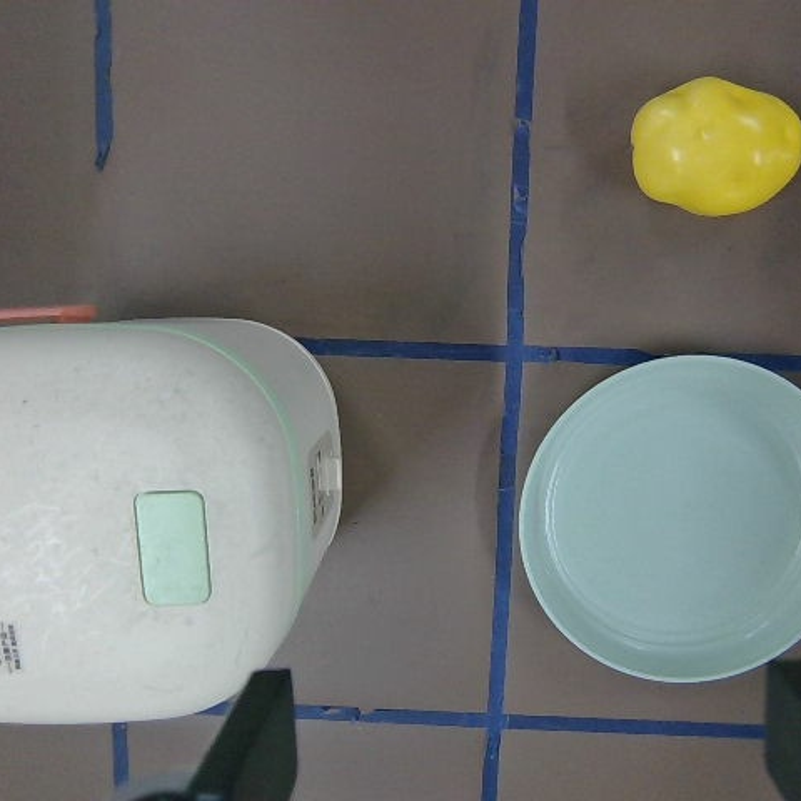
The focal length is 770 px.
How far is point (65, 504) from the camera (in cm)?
29.4
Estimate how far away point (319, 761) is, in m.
0.513
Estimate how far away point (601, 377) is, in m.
0.472
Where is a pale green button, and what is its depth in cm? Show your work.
Position in the image: (172, 529)
Opposite edges: (168, 491), (177, 604)
Span in the image = √((177 - 168)² + (604 - 491)²) = 113 px
Physical span ≈ 4.5 cm
Distance = focal length · physical span / span in the image = 770 · 4.5 / 113 = 30.7 cm
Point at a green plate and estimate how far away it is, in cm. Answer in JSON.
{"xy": [691, 504], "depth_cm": 47.6}
